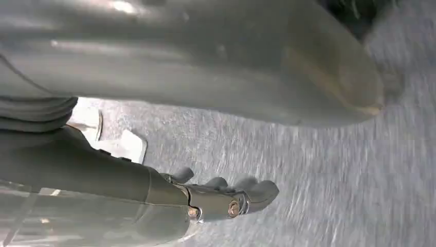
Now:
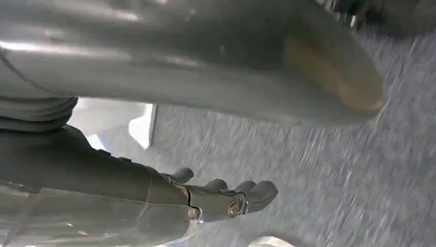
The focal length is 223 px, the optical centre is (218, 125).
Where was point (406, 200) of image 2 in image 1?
out of view
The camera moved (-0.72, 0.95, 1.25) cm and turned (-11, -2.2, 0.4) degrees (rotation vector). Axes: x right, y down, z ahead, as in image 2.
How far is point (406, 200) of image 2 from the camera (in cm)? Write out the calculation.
Match in image 1: out of view, so can't triangulate
Depth by eye: about 42.2 cm
